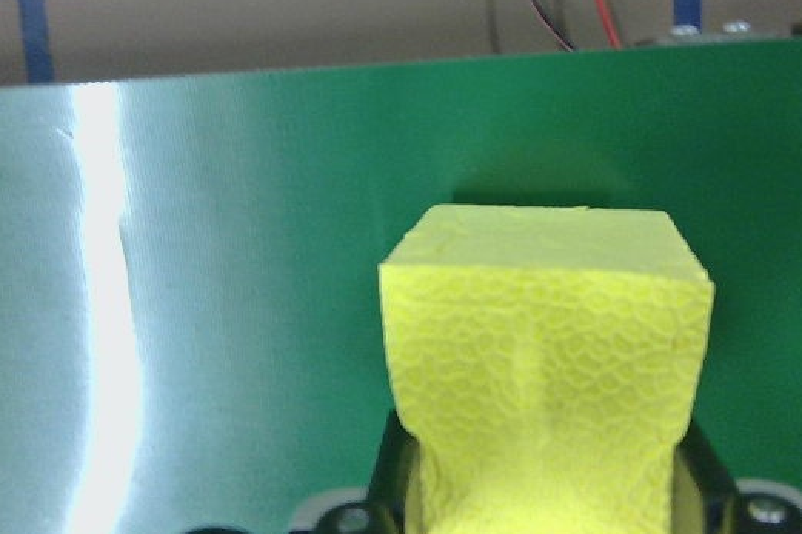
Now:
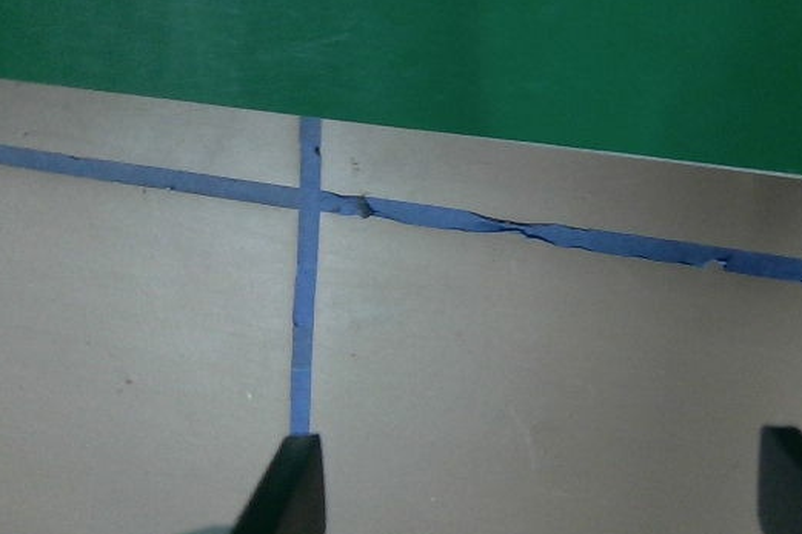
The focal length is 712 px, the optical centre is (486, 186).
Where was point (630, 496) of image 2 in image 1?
out of view
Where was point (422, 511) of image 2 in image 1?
out of view
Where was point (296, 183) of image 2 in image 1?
out of view
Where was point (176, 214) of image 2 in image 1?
out of view
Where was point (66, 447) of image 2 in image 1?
out of view
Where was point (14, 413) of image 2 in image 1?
out of view
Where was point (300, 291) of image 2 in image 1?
out of view
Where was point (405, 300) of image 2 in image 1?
out of view
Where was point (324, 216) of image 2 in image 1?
out of view
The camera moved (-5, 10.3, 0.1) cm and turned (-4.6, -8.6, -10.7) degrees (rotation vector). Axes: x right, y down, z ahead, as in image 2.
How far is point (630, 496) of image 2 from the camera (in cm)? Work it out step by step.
Same point in image 1: out of view, so can't triangulate
Depth ~ 32.3 cm
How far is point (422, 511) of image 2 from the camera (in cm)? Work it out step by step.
Same point in image 1: out of view, so can't triangulate
Depth ~ 34.6 cm
